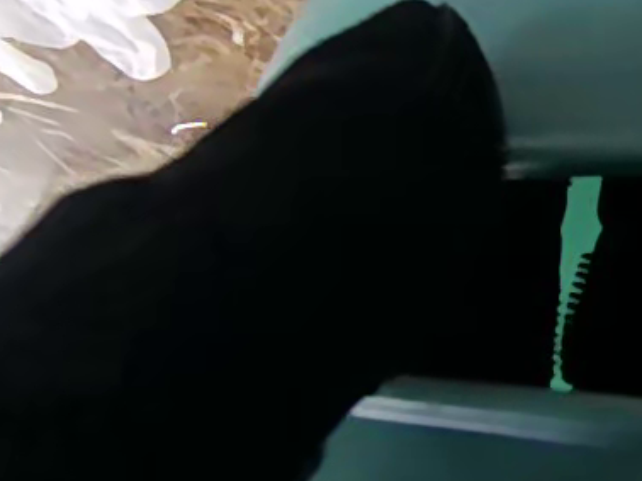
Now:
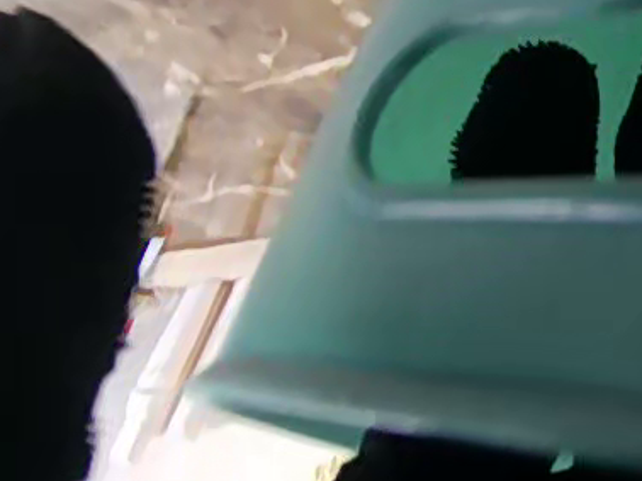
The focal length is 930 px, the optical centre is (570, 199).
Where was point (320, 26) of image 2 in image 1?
hidden
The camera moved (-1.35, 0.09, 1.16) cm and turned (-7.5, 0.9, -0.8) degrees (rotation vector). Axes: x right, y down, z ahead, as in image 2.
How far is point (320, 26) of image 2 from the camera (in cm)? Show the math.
In image 1: hidden, so can't triangulate
Depth by eye ≈ 36.5 cm
